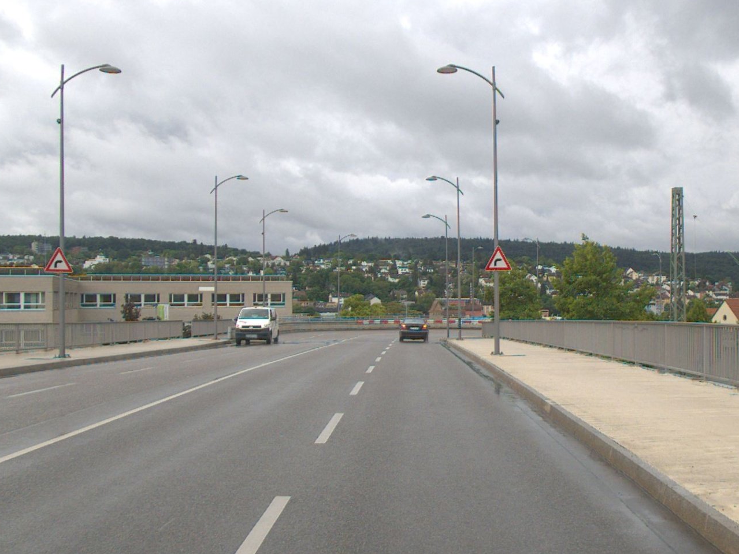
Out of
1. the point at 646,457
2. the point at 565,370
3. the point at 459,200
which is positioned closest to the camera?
the point at 646,457

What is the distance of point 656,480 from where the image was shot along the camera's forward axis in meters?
7.60

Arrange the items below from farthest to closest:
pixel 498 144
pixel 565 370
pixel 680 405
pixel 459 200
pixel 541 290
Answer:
pixel 541 290 → pixel 459 200 → pixel 498 144 → pixel 565 370 → pixel 680 405

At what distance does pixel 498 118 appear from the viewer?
2910cm

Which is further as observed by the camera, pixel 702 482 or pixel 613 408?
pixel 613 408

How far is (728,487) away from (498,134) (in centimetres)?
2310

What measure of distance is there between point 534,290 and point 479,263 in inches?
1367

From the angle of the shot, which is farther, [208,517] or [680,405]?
[680,405]

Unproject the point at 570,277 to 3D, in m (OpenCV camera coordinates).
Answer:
(11.80, 0.04, 54.08)

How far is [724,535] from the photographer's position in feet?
19.3

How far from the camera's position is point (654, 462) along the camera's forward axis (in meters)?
7.87

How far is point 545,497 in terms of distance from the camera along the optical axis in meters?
7.26

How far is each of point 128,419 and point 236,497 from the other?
18.2ft

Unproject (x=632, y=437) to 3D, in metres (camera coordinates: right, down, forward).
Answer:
(2.70, 1.57, 9.40)

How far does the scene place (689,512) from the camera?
260 inches

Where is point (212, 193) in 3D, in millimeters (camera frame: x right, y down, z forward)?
(-8578, -4363, 52128)

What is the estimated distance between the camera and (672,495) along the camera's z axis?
712 centimetres

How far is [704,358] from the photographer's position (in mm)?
15811

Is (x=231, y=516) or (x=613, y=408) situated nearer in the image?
(x=231, y=516)

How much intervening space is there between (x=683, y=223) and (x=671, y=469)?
40031 mm

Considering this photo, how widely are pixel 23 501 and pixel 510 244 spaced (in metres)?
22.8

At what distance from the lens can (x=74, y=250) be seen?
29.5 meters

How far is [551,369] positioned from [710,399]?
7.34m
